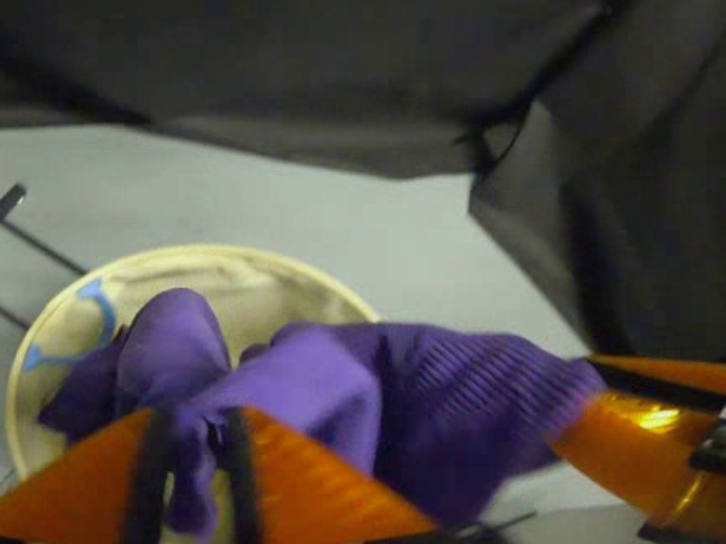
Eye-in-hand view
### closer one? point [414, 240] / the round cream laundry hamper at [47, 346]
The round cream laundry hamper at [47, 346] is closest.

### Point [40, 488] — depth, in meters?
About 0.085 m.

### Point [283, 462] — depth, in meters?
Depth: 0.116 m.

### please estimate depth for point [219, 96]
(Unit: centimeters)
75.4 cm from the camera.

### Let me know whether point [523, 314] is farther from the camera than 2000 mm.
No.

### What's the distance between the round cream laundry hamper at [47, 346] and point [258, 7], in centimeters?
Estimated: 52.6 cm.

